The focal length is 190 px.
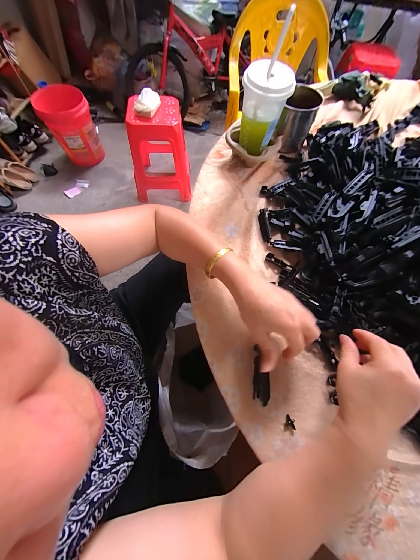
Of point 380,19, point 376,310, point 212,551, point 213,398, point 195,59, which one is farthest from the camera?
point 380,19

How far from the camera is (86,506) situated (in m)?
0.180

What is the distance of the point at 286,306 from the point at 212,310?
0.397 feet

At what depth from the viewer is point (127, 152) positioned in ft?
4.921

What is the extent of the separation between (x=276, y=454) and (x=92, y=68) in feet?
7.388

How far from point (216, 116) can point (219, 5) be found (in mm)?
560

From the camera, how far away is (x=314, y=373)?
288mm

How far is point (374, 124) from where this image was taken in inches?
18.55

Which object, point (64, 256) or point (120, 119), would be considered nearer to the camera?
point (64, 256)

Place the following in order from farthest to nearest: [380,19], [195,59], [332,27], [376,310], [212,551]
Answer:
[380,19] > [195,59] > [332,27] > [376,310] > [212,551]

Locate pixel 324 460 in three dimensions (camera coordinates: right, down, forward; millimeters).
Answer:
(122, 192, 207)

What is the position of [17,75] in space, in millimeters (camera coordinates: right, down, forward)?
(-1067, -1132, 1075)

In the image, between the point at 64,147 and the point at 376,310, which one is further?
the point at 64,147

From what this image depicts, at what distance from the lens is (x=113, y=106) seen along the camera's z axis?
1511 mm

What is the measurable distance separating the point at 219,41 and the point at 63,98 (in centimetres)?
114.1

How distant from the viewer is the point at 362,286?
0.967 ft

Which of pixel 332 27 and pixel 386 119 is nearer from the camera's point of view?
pixel 386 119

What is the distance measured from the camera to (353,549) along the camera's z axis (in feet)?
0.720

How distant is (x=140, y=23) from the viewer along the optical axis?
128.1 centimetres

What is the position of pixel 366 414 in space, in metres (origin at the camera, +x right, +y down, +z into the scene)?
(0.160, 0.137, 0.198)

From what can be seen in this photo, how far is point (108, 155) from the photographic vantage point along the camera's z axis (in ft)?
4.756

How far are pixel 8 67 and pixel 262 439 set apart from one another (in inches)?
77.03

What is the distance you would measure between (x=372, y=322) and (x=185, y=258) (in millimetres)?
301
